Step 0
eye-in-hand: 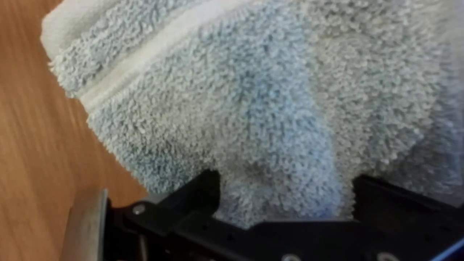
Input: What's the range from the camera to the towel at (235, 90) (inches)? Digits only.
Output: 4.2
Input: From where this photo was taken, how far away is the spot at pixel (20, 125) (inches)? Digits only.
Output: 5.9
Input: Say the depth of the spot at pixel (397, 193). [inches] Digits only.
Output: 4.1
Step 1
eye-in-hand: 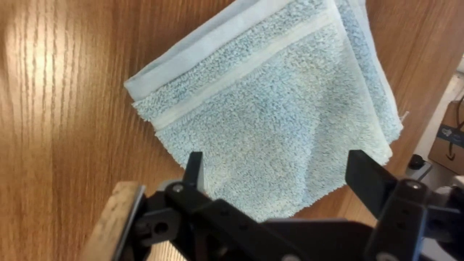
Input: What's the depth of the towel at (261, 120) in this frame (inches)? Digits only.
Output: 8.1
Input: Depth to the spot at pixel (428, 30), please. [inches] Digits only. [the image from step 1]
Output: 8.8
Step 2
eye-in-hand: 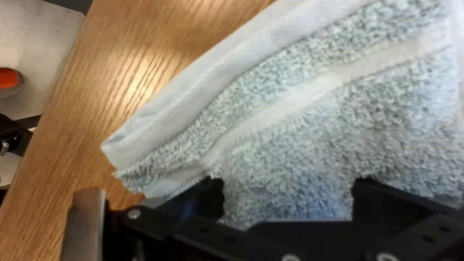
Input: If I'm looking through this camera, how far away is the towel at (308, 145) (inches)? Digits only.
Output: 4.7
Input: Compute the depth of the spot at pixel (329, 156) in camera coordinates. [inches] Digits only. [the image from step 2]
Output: 4.8
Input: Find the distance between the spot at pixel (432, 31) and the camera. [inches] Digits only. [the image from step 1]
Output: 8.8
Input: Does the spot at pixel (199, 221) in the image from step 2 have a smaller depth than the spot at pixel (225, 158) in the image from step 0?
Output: Yes
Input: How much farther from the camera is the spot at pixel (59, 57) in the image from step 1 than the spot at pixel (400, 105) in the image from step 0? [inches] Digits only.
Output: 2.5
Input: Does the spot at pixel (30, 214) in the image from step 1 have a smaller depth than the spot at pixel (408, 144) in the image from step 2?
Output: No
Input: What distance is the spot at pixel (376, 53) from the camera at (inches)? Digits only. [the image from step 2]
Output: 4.3
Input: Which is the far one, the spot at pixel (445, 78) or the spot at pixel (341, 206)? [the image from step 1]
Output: spot at pixel (341, 206)
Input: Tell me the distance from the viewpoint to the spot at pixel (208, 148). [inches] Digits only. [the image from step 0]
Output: 4.7
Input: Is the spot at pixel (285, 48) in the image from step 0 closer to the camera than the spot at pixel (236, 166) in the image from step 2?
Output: Yes
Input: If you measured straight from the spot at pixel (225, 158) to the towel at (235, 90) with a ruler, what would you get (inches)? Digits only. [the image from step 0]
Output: 1.3
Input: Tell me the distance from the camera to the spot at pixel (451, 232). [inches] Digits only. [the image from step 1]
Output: 4.2
